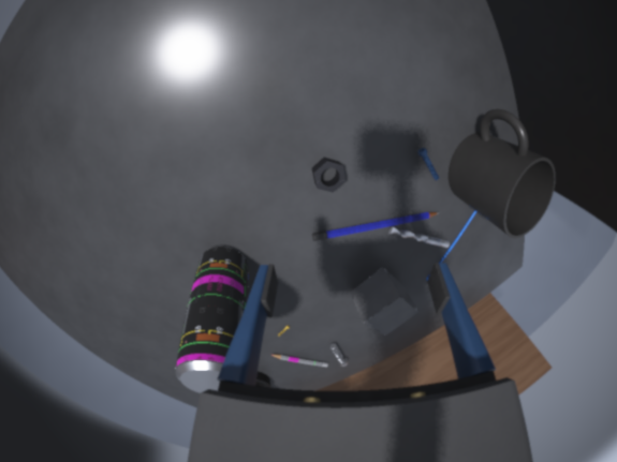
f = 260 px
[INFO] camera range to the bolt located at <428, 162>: 22.5 cm.
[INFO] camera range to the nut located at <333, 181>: 22.4 cm.
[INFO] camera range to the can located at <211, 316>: 17.0 cm.
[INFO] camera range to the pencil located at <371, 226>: 25.4 cm.
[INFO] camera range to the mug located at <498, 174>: 17.5 cm.
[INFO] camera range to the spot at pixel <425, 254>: 30.1 cm.
